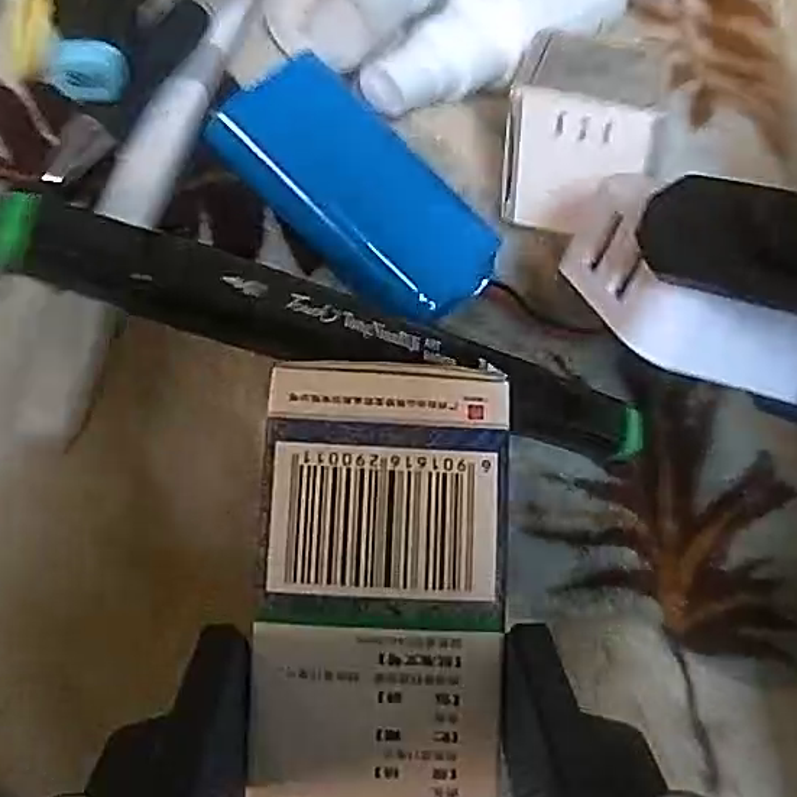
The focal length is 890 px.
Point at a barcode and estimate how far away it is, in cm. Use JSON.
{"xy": [363, 522], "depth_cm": 11.9}
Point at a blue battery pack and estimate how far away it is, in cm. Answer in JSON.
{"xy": [298, 138], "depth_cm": 17.9}
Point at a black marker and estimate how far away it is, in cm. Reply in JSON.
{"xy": [194, 288], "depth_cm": 15.9}
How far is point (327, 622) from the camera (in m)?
0.116
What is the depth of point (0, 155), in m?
0.180
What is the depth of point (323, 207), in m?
0.176
